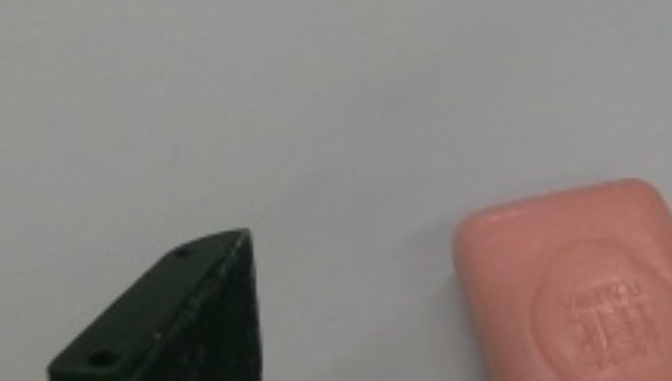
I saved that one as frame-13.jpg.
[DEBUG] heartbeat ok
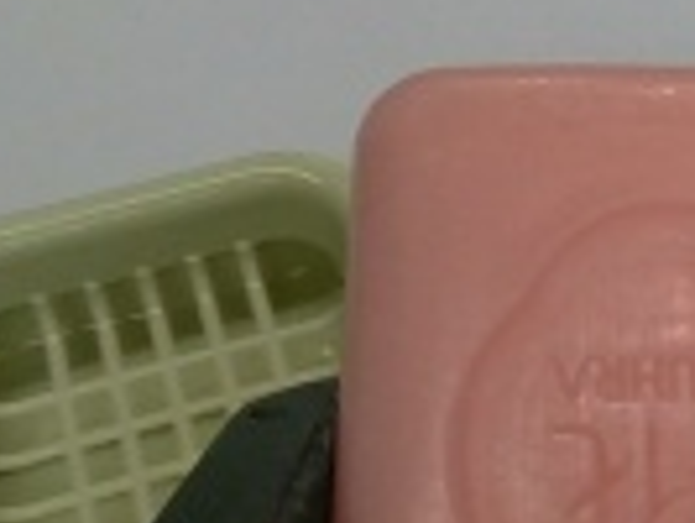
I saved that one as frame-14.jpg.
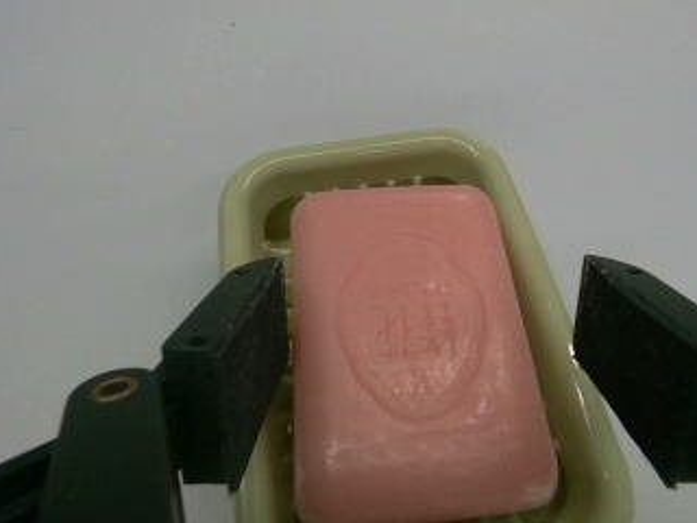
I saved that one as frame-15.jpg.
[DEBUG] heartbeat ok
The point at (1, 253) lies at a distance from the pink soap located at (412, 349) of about 15 centimeters.
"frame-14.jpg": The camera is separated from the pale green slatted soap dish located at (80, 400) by 19 centimeters.
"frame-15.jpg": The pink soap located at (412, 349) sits 10 centimeters from the camera.
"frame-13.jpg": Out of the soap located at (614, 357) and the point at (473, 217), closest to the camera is the soap located at (614, 357).
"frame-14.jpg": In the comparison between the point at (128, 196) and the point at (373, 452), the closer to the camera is the point at (373, 452).
